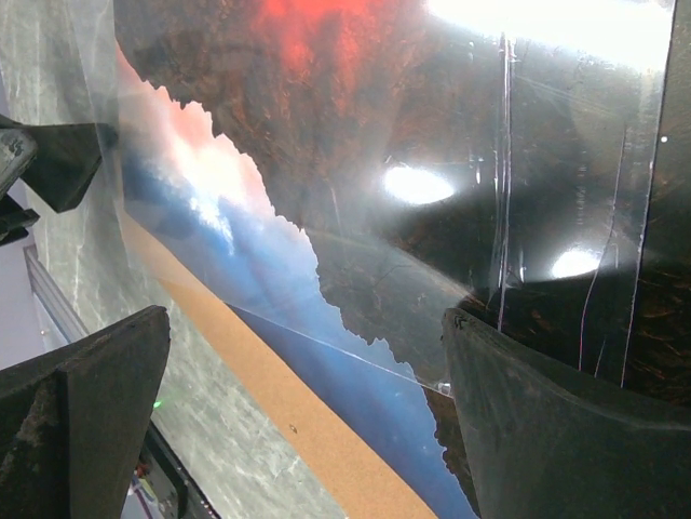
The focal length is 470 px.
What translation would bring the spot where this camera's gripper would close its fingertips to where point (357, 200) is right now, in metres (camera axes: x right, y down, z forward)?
(0.017, -0.039, 0.018)

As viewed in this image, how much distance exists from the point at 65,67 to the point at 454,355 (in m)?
0.342

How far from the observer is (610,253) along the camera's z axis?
0.381 ft

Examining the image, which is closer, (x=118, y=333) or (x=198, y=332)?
(x=118, y=333)

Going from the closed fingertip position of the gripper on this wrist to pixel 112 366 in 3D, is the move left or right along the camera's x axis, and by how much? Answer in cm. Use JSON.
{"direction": "left", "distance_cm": 4.1}

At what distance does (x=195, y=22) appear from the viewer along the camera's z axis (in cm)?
19.9

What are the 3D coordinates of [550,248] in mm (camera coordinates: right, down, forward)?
(54, -3, 126)

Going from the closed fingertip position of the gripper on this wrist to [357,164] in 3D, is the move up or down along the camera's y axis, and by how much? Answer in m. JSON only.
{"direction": "up", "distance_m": 0.051}

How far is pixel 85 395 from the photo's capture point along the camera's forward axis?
9.4cm

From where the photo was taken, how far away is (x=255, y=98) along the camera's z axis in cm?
18.8

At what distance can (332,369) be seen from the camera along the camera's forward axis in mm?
207

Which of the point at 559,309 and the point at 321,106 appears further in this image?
the point at 321,106

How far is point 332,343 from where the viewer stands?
202 mm

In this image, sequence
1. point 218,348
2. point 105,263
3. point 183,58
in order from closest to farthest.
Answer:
point 183,58 → point 218,348 → point 105,263

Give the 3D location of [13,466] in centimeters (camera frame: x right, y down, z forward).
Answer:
(-5.3, 3.3, 7.2)

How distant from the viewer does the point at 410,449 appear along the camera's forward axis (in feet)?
0.614

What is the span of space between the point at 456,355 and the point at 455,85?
0.075 metres

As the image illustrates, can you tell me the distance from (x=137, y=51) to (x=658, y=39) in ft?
0.762

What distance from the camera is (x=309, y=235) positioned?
0.626 ft

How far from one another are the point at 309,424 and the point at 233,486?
15.2 cm

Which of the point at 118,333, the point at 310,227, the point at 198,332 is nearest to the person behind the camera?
the point at 118,333

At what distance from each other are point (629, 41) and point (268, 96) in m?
0.123

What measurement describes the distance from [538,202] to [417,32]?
0.058m

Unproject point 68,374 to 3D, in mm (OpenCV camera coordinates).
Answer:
(-53, 22, 87)

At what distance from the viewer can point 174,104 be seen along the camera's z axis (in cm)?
23.1

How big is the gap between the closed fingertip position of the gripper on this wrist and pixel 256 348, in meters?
0.111

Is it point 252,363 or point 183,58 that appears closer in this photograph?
point 183,58
